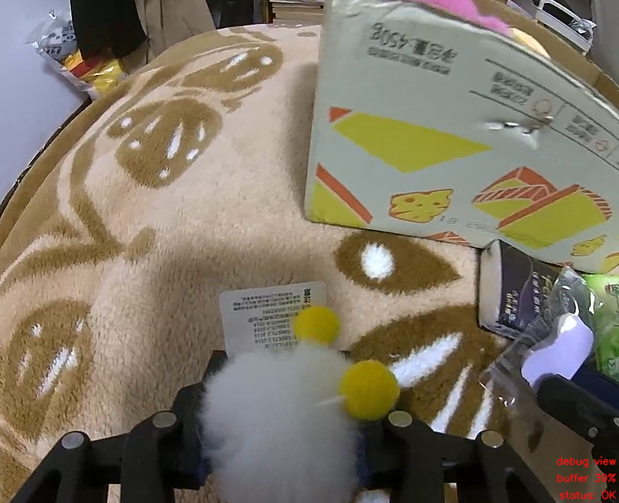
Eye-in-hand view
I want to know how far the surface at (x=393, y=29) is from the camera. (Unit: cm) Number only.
6.6
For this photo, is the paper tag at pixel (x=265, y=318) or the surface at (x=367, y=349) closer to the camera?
paper tag at pixel (x=265, y=318)
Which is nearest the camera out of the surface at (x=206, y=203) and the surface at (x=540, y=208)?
surface at (x=540, y=208)
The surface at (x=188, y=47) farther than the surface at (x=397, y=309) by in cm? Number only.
17.7
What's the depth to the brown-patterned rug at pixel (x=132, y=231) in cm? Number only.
16.6
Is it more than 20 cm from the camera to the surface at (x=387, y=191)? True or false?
False
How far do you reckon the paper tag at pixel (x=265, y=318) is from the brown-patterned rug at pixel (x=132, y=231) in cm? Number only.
11.1
